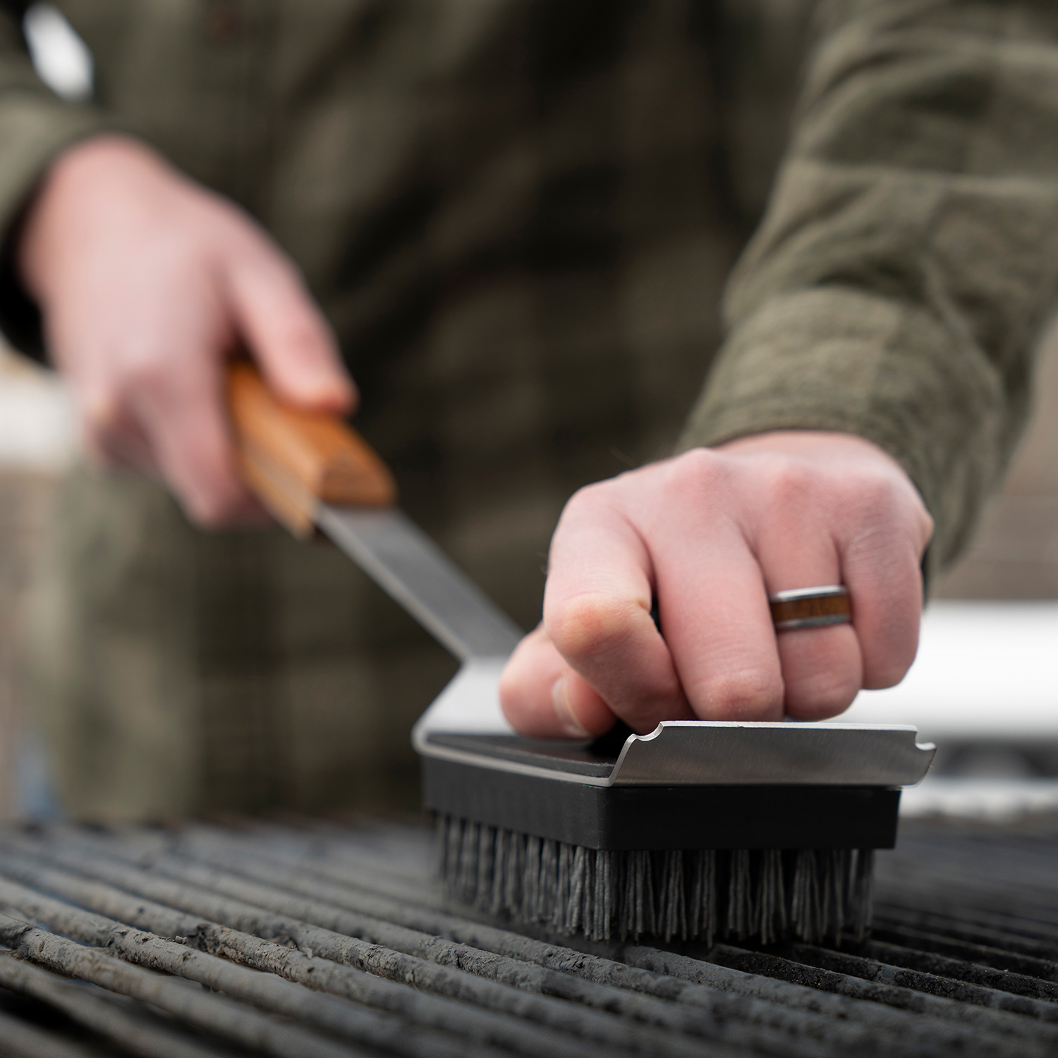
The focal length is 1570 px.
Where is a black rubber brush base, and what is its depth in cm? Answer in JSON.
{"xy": [651, 803], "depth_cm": 41.8}
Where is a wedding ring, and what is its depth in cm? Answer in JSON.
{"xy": [810, 607], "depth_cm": 43.5}
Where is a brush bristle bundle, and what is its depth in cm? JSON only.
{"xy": [657, 889], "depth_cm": 43.9}
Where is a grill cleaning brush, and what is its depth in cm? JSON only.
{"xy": [615, 787], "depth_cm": 41.2}
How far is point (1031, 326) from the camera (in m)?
0.560
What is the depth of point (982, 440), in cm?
54.0
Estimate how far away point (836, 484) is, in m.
0.447
